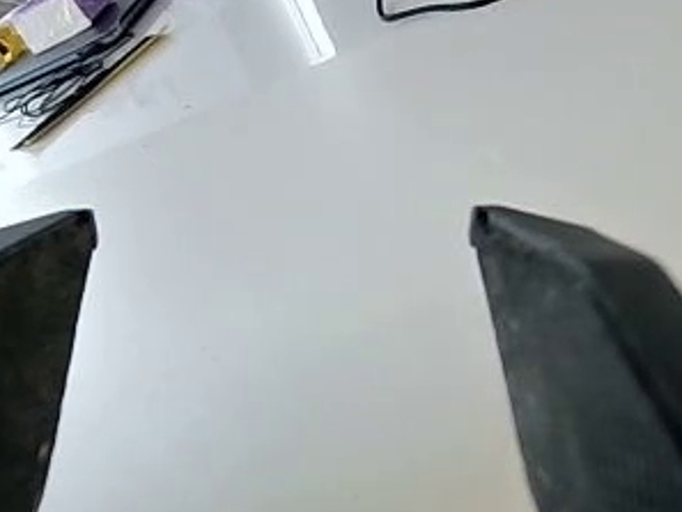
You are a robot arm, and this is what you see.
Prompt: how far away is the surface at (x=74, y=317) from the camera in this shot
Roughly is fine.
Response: 10 cm

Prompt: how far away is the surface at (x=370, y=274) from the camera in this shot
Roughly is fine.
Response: 28 cm

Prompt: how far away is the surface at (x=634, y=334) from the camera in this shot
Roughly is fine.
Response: 7 cm

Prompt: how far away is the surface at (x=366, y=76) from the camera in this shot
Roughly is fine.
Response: 42 cm

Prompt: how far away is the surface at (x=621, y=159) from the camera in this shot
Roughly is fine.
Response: 26 cm

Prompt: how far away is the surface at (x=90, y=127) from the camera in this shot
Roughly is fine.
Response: 59 cm

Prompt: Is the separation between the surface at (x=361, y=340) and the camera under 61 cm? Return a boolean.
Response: true

